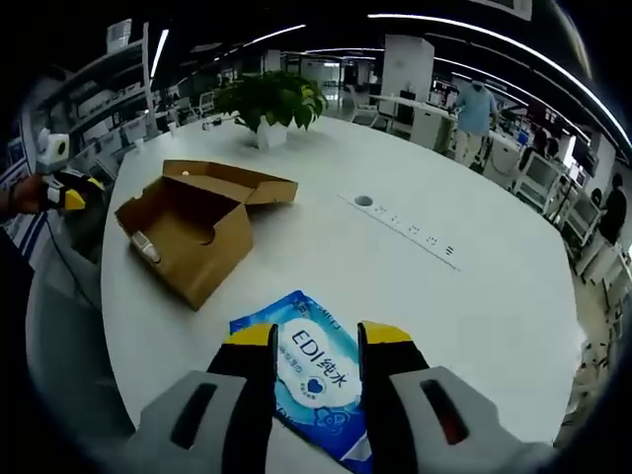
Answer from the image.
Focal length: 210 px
Please determine whether point (225, 127) is closer to the camera than point (291, 248). True or false? -> false
Please report the distance between the lens and point (148, 182). [mm] A rough figure will do. -> 564mm
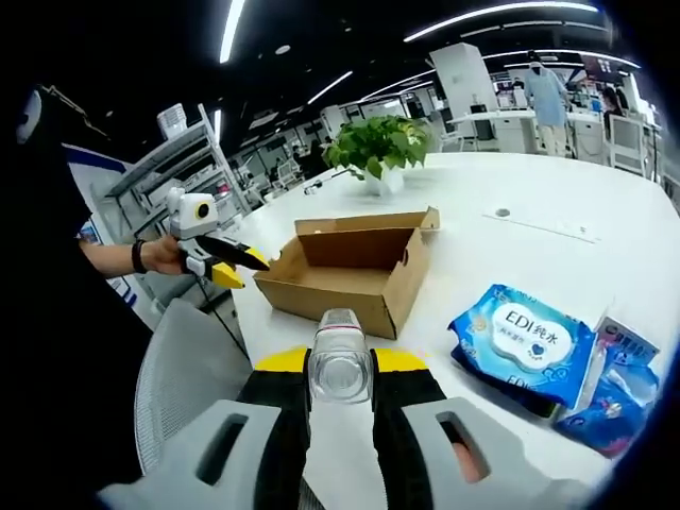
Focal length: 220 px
Please determine whether point (523, 334) is closer to the camera than point (441, 374). True or false? -> true
Please report the distance between the lens and point (509, 142). [mm] A rough figure will do. -> 2075mm
